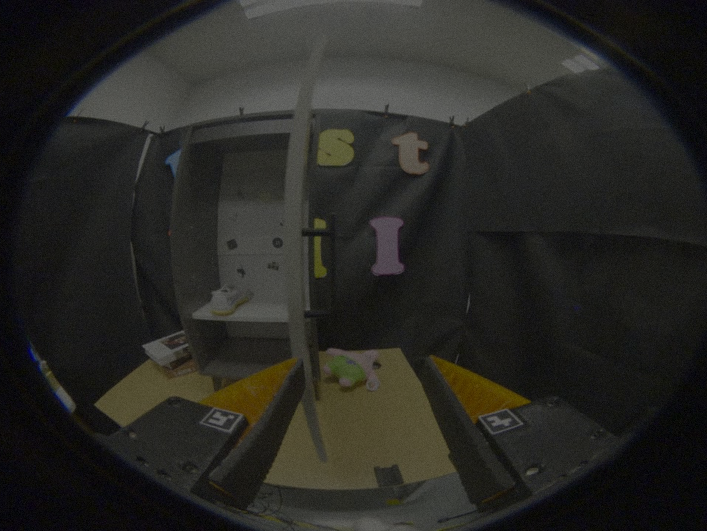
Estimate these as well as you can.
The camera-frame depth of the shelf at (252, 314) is 0.619 m.
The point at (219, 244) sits 0.792 m from the camera.
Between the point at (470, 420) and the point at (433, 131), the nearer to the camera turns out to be the point at (470, 420).
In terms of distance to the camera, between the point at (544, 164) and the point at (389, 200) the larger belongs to the point at (389, 200).
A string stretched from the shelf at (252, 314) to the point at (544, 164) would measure 1.129 m.
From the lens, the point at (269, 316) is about 0.607 m away.
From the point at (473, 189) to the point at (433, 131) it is 0.418 m.
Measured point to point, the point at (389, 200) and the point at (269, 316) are 0.774 m apart.
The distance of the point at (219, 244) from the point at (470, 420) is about 0.916 m.
